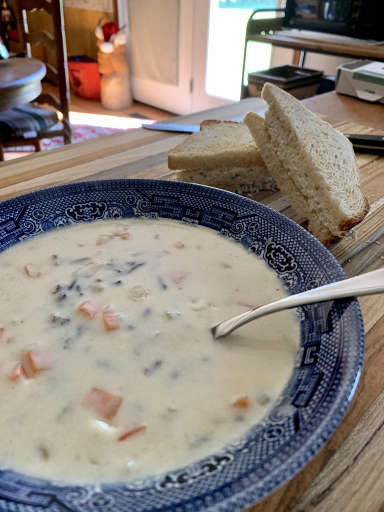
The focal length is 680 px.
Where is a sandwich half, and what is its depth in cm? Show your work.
Location: (310, 164)
Endpoints: (263, 87), (349, 229)
Apparent size = sqrt((349 - 263)^2 + (229 - 87)^2) = 166 px
True size ≈ 13.1 cm
Distance from the camera = focal length * true size / apparent size = 680 * 13.1 / 166 = 53.7 cm
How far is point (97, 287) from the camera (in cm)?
46.4
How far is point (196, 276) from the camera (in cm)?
47.5
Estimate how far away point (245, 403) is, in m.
0.402
